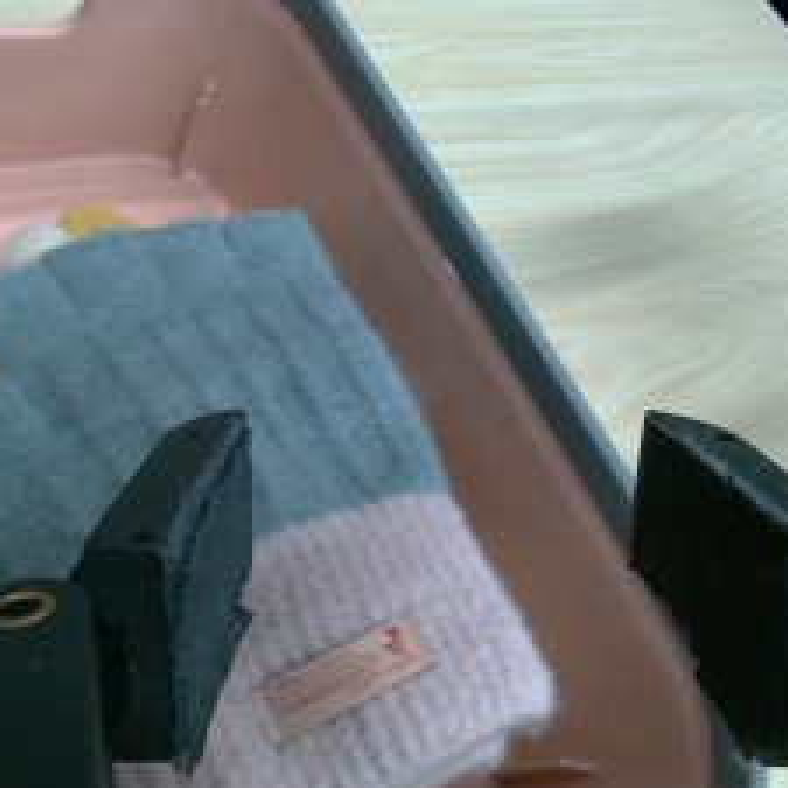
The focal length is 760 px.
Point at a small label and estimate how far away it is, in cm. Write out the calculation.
Pixel: (348, 674)
Endpoints: (268, 716), (422, 639)
Size in the image = √((422 - 268)² + (716 - 639)²) = 172 px
True size ≈ 3.1 cm
Depth = focal length × true size / size in the image = 760 × 3.1 / 172 = 13.7 cm
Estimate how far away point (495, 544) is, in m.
0.216
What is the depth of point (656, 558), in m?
0.097
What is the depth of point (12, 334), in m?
0.175
